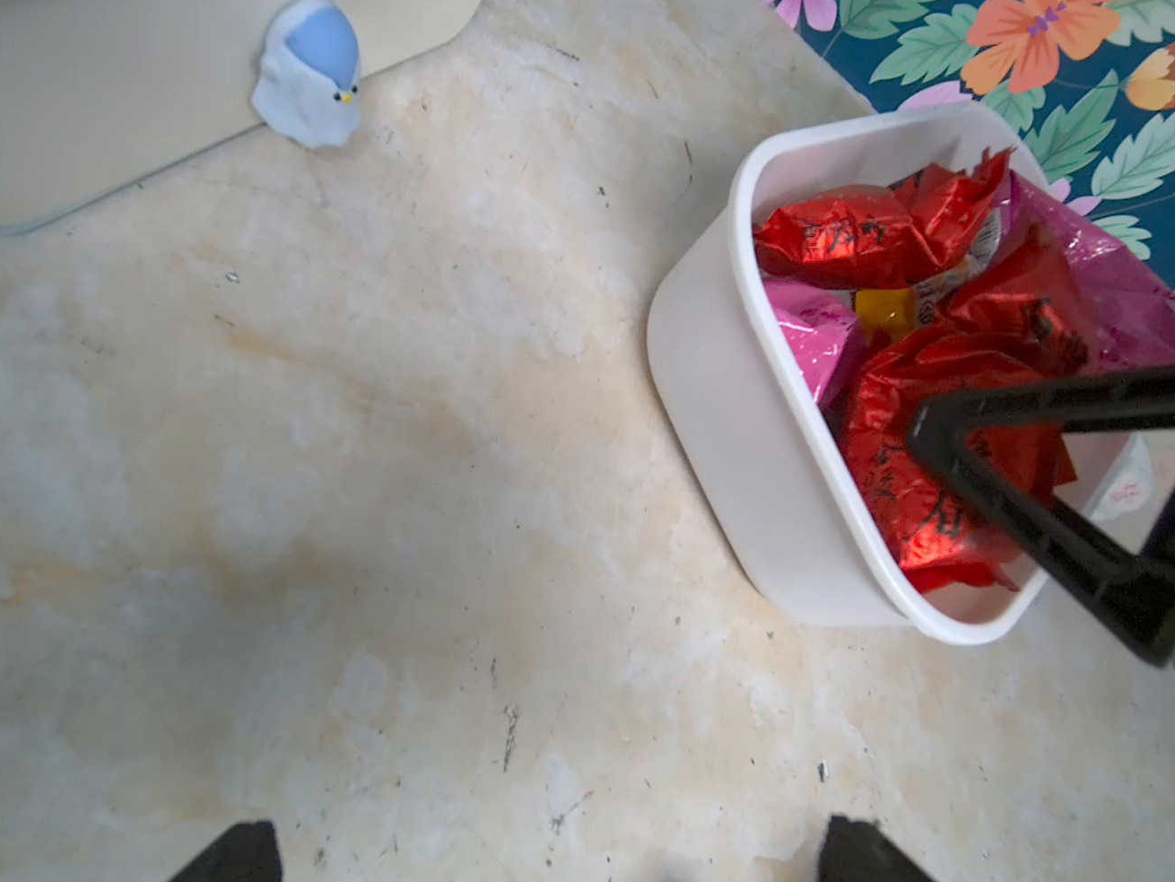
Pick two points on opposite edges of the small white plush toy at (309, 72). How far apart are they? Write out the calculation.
Real size: about 2.4 cm
Endpoints: (260, 72), (360, 72)
Size in the image = 360 - 260 = 100 px
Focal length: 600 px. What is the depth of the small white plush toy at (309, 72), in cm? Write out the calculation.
Distance from the camera = focal length * real size / size in the image = 600 * 2.4 / 100 = 14.4 cm
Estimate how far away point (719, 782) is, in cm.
20.5
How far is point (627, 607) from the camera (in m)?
0.20
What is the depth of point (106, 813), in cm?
13.0
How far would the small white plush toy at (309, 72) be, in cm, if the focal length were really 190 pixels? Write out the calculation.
Distance from the camera = focal length * real size / size in the image = 190 * 2.4 / 100 = 4.6 cm
